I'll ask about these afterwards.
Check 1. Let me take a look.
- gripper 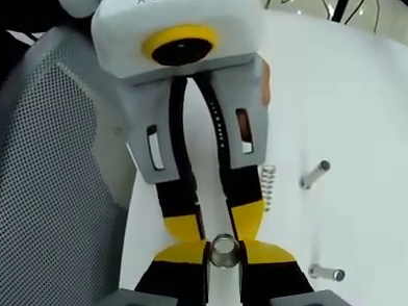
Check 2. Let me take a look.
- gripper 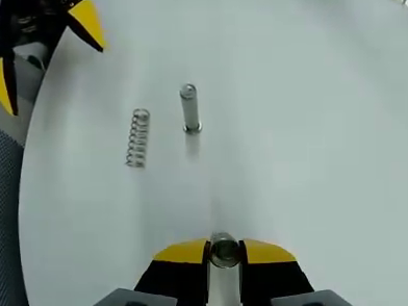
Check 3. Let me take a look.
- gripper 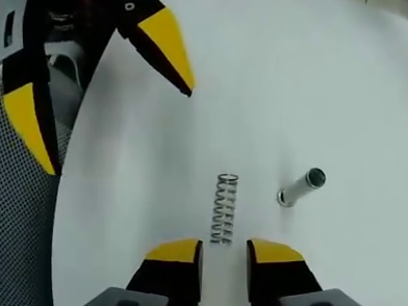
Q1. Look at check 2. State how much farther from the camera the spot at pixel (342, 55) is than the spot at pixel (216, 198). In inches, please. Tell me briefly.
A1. Looks like 2.4 in.

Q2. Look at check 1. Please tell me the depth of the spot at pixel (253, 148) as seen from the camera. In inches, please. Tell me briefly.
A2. About 4.9 in.

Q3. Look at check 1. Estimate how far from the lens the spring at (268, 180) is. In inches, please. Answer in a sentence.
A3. It's roughly 9.7 in from the lens.

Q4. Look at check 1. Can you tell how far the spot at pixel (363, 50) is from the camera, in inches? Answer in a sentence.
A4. I'd estimate 13.6 in.

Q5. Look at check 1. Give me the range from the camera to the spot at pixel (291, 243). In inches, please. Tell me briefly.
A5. Close to 8.4 in.

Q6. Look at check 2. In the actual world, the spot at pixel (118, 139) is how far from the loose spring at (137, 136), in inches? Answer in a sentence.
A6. They're about 0.8 in apart.

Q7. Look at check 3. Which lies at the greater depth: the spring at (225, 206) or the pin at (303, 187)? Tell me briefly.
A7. Looks like the spring.

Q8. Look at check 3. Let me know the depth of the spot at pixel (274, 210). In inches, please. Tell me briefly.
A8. 6.2 in or so.

